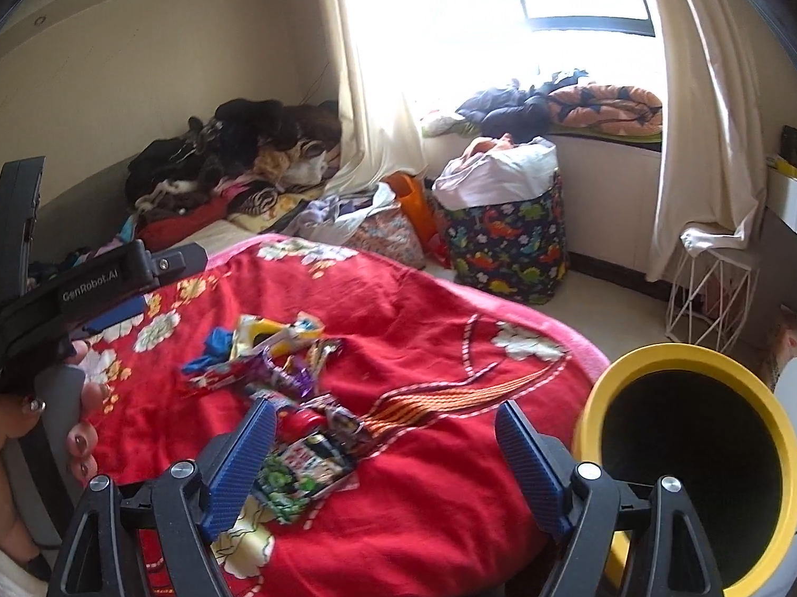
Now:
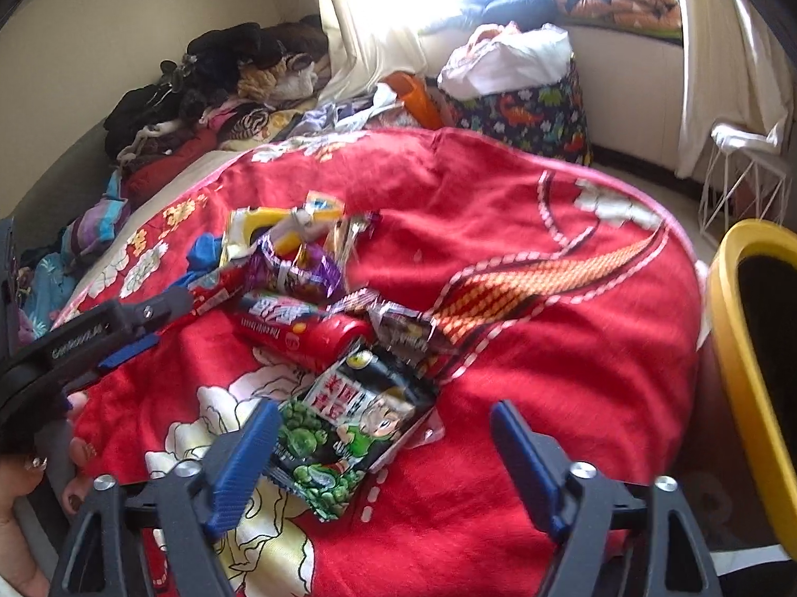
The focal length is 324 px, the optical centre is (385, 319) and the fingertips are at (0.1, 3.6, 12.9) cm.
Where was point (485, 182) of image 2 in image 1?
[429, 319]
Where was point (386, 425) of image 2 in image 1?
[325, 476]
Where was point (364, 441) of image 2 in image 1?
[311, 483]
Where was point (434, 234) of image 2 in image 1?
[379, 362]
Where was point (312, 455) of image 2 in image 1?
[281, 487]
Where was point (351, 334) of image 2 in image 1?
[313, 423]
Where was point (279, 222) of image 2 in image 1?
[276, 333]
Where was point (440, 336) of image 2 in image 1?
[365, 432]
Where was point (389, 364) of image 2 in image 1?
[332, 443]
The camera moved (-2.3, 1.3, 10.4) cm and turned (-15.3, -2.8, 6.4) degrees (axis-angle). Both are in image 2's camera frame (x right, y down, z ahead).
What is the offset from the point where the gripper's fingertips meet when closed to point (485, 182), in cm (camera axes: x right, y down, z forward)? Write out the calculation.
Match in image 1: (429, 319)
Lens distortion: too large to triangulate
Depth ≈ 24.6 cm
Right of the camera ≈ 8.4 cm
Down from the camera ≈ -11.6 cm
Offset = (right, down, depth) - fingertips = (8.4, -11.6, 24.6) - (0.1, 3.6, 12.9) = (8.3, -15.2, 11.7) cm
Between the fingers? no
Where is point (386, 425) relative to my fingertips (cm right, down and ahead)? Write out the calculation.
Match in image 1: (325, 476)
Lens distortion: too large to triangulate
Depth ≈ 12.3 cm
Right of the camera ≈ 0.0 cm
Down from the camera ≈ 4.2 cm
Offset = (right, down, depth) - fingertips = (0.0, 4.2, 12.3) - (0.1, 3.6, 12.9) = (-0.1, 0.6, -0.6) cm
Between the fingers? yes
